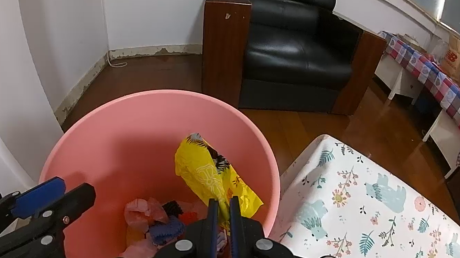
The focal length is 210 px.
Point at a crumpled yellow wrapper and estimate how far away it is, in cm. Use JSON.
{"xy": [208, 174], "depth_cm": 14.0}
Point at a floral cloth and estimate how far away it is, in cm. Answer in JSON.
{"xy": [393, 215], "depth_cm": 18.0}
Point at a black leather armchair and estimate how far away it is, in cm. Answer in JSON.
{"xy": [294, 37], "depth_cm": 99.8}
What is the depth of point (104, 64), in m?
1.38
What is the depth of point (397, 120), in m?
1.21
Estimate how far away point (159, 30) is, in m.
1.39
